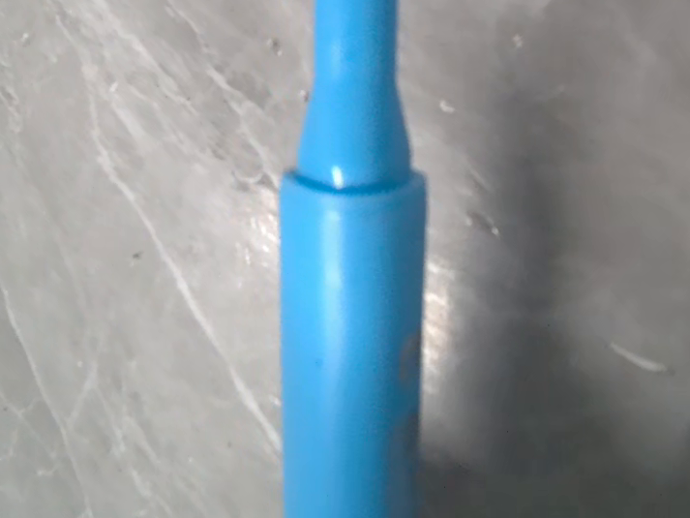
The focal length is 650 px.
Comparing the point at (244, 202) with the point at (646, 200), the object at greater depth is the point at (244, 202).
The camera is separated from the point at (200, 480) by 127 mm.
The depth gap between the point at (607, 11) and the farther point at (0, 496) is 72 mm.
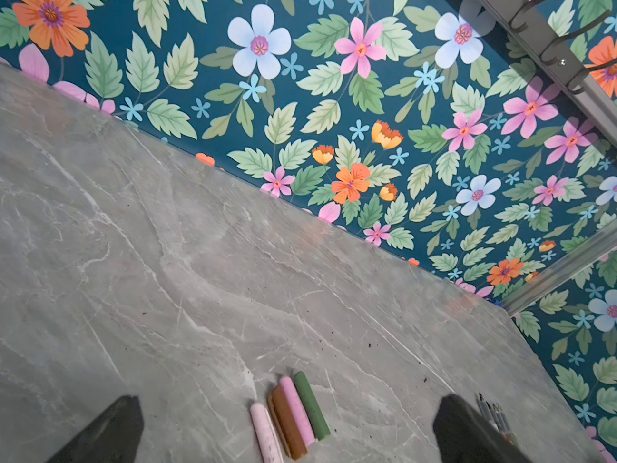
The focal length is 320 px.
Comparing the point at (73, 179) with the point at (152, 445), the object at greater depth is the point at (73, 179).
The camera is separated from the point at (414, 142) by 581 mm.
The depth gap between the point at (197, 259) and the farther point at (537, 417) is 211 mm.
